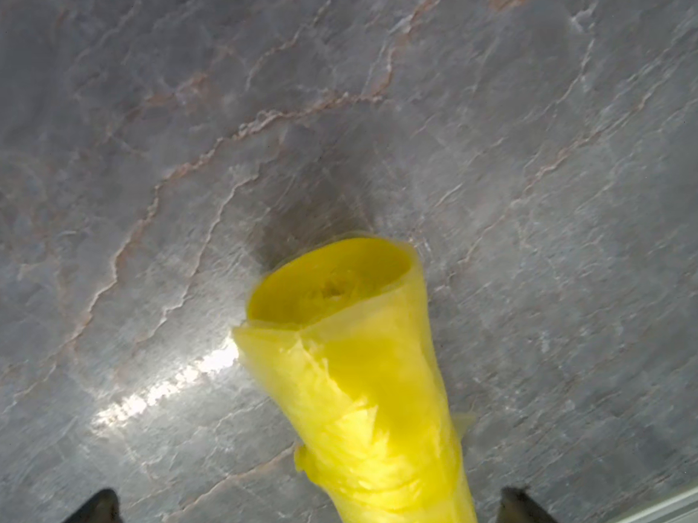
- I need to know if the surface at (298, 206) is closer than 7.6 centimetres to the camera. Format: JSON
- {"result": false}
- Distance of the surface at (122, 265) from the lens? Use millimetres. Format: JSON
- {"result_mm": 124}
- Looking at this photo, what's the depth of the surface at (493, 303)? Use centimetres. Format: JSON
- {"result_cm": 16.2}
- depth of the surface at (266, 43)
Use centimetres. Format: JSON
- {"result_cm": 11.4}
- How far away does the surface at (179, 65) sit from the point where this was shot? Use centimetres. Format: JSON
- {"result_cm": 11.0}
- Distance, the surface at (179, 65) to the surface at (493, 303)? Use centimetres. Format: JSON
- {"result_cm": 13.1}
